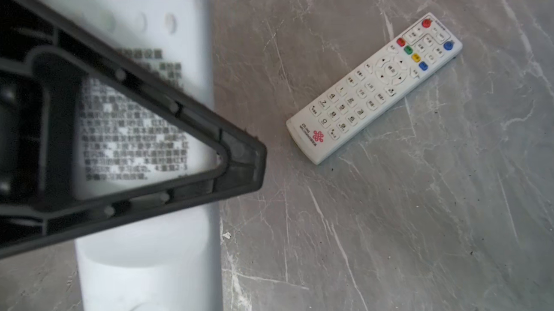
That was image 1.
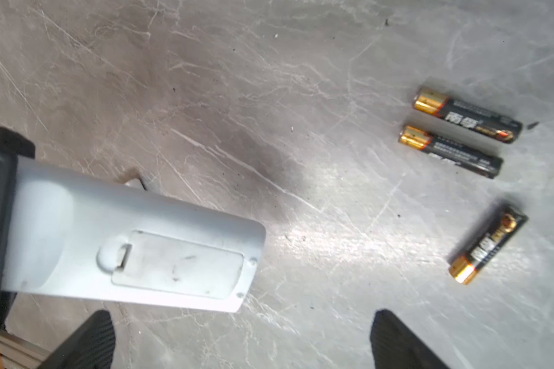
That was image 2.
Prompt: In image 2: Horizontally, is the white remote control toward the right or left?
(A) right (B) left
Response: B

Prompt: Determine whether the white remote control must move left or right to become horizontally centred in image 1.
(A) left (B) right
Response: A

